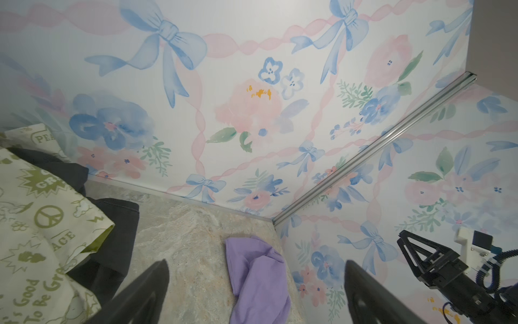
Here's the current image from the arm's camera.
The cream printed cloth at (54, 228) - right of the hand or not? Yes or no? no
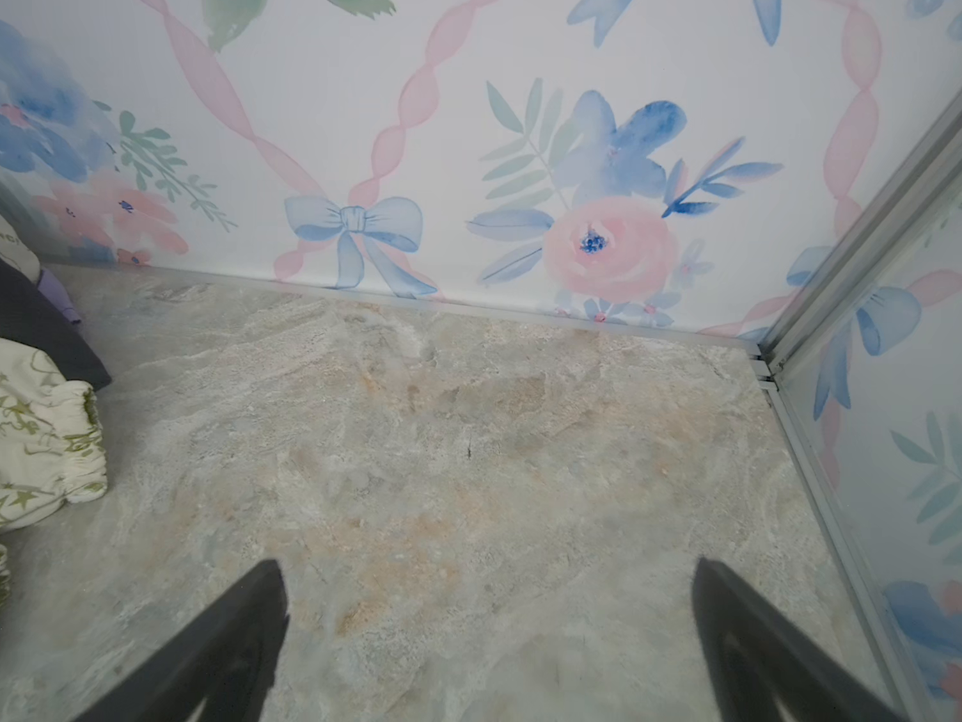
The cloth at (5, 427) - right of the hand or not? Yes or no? no
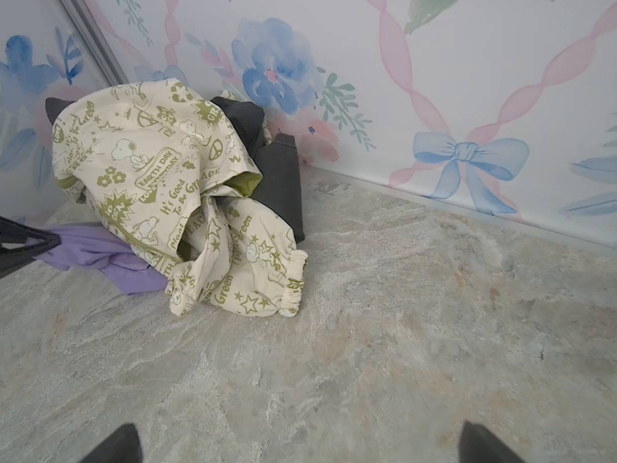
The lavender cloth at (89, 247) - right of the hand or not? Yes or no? no
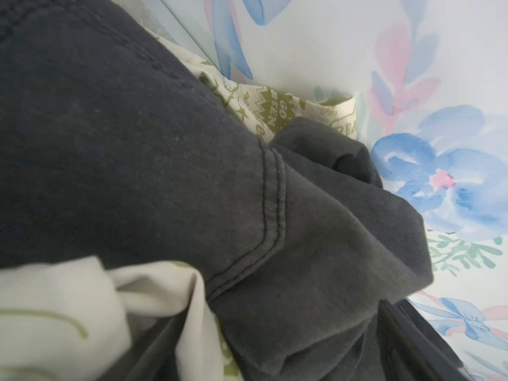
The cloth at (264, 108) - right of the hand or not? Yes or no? no
